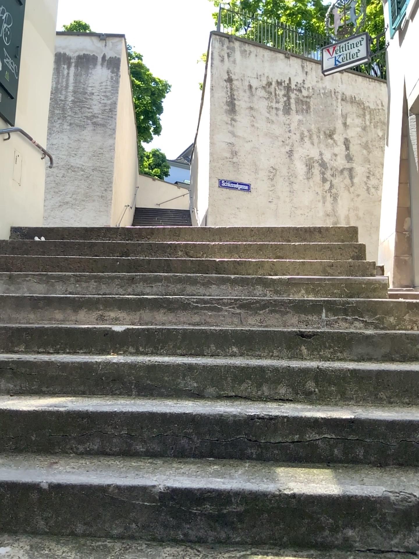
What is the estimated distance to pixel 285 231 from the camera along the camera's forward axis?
3881 mm

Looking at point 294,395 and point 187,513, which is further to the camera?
point 294,395

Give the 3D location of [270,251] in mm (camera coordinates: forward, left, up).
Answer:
(3521, -456, 203)

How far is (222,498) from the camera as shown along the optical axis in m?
1.40

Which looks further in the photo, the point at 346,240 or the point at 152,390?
the point at 346,240

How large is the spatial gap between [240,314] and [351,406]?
0.94 m

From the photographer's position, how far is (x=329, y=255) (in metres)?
3.43

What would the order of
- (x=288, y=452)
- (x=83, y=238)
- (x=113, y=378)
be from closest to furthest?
1. (x=288, y=452)
2. (x=113, y=378)
3. (x=83, y=238)

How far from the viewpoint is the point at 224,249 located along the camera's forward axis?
11.8 feet

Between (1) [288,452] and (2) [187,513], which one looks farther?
(1) [288,452]

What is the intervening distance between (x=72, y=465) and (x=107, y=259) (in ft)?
6.60

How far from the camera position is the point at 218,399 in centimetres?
191

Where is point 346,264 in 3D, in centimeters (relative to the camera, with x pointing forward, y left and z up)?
(330, -97, 10)

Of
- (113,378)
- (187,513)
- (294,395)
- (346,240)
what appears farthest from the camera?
(346,240)

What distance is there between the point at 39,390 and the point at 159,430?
609mm

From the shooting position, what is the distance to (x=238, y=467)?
1589 mm

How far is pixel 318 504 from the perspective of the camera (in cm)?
138

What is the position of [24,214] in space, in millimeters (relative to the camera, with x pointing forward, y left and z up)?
(4227, 1693, 580)

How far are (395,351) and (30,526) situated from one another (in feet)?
5.59

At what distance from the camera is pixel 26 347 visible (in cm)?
232

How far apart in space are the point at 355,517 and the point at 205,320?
1.36 m

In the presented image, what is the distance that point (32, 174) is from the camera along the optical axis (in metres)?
4.31

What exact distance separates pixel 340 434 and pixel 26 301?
2.01 m
